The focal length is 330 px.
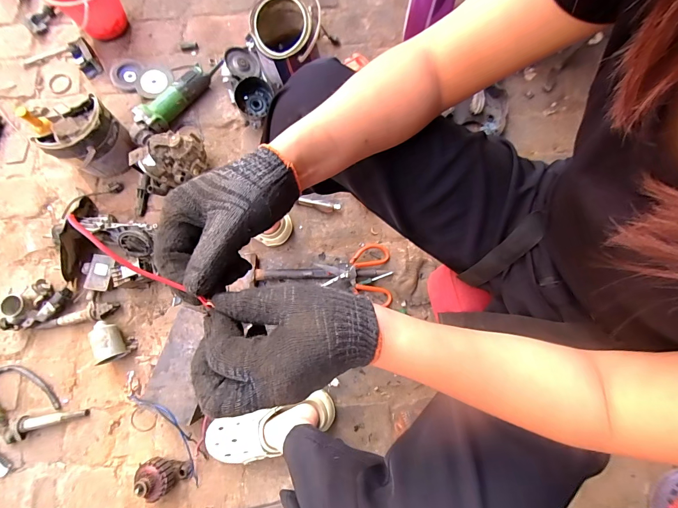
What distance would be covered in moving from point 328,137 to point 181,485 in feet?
2.613

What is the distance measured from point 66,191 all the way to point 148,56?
0.421 metres

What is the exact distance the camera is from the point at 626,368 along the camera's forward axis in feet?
0.822

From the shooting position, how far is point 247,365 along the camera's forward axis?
0.203 metres

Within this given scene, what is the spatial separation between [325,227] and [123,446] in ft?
2.190

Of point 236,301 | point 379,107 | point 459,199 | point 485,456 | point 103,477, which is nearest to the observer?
point 236,301

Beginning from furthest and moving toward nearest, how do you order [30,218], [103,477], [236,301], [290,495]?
1. [30,218]
2. [103,477]
3. [290,495]
4. [236,301]

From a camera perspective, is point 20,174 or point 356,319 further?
point 20,174

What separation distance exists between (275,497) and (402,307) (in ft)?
1.612

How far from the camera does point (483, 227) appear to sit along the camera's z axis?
458 mm

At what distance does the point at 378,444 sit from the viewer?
2.368 feet

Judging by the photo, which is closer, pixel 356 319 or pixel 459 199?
pixel 356 319

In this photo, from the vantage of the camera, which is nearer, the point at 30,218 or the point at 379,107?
the point at 379,107

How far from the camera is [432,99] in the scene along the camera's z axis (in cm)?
33.4

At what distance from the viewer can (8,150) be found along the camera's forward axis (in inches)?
32.60

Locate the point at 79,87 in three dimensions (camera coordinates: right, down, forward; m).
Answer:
(-0.691, -0.445, 0.873)

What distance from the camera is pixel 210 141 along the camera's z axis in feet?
2.809

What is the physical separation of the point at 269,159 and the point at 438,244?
0.319 m

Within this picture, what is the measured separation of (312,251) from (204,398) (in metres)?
0.616

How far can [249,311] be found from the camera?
9.11 inches

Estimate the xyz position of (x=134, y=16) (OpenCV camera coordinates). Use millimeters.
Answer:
(-570, -665, 914)

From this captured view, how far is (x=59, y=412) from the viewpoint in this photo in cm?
72.0

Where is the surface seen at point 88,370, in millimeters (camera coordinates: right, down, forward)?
(-570, 265, 745)
